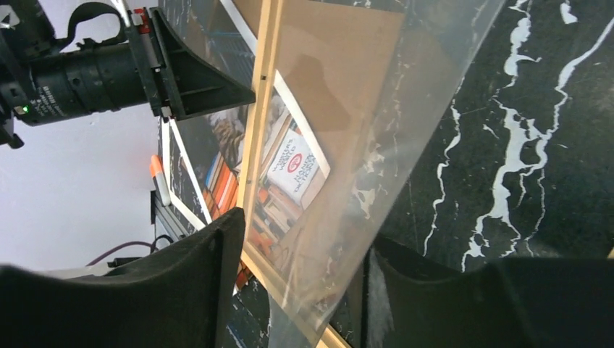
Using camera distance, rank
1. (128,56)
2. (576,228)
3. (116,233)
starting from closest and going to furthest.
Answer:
(576,228) < (128,56) < (116,233)

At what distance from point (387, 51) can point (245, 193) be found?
0.807ft

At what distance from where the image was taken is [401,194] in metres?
0.230

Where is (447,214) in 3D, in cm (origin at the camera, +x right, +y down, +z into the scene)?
(9.1, 2.4, 20.4)

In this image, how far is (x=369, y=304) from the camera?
0.082 metres

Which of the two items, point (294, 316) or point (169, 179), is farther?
point (169, 179)

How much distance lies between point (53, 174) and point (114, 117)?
16.8cm

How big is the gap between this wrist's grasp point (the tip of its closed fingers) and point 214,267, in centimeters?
5.7

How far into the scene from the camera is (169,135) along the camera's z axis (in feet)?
2.111

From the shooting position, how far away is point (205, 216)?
53.6 cm

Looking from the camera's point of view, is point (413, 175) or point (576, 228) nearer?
point (576, 228)

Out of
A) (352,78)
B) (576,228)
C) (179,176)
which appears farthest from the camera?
(179,176)

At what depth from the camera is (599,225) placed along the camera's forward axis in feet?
0.481

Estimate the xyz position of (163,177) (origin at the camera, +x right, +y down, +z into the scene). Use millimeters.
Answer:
(-322, 2, 702)

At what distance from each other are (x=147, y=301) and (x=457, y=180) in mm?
188

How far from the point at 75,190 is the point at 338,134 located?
67.6 cm

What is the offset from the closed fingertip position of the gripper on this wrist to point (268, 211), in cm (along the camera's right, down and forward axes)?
(-3.8, 2.2, 22.2)

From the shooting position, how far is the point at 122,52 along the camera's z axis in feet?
0.897

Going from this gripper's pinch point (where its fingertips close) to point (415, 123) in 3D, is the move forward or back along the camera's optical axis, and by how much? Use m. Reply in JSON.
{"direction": "forward", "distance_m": 0.066}

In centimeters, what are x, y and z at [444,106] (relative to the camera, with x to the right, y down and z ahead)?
(8.7, -4.5, 19.8)

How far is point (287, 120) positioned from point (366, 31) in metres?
0.120

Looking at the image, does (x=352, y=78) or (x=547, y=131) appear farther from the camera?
(x=352, y=78)

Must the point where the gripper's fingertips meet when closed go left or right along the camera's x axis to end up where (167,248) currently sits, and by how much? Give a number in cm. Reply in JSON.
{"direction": "left", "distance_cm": 3.4}

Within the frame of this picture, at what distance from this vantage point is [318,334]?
0.316 metres

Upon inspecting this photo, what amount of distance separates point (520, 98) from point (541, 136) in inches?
0.91

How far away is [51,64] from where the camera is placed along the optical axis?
0.259 meters

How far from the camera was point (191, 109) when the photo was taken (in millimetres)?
311
